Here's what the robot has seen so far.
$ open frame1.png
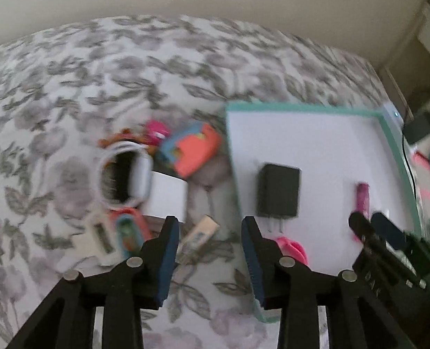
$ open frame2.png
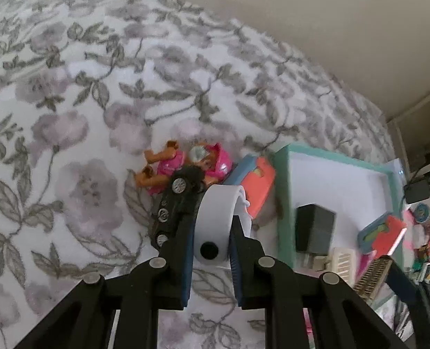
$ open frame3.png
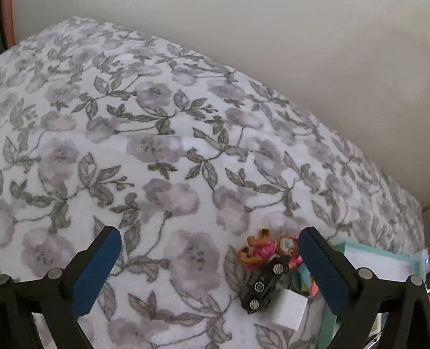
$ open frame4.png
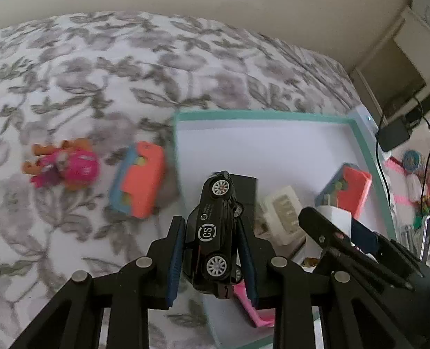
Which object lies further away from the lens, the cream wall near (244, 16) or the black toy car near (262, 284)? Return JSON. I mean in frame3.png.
{"estimate": "cream wall"}
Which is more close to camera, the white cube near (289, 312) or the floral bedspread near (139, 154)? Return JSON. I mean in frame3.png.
{"estimate": "white cube"}
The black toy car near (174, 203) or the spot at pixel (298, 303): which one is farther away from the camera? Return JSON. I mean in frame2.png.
{"estimate": "black toy car near (174, 203)"}
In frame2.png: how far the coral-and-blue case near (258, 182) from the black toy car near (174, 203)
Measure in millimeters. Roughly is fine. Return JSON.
{"estimate_mm": 86}
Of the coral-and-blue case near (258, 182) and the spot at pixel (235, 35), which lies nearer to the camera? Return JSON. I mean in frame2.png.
{"estimate": "coral-and-blue case near (258, 182)"}
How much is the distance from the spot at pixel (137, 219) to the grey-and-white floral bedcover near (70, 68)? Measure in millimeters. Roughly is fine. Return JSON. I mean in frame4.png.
{"estimate_mm": 233}
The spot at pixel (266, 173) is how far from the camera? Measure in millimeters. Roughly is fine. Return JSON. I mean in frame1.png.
{"estimate_mm": 206}
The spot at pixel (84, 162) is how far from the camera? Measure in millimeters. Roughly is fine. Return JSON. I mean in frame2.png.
{"estimate_mm": 170}
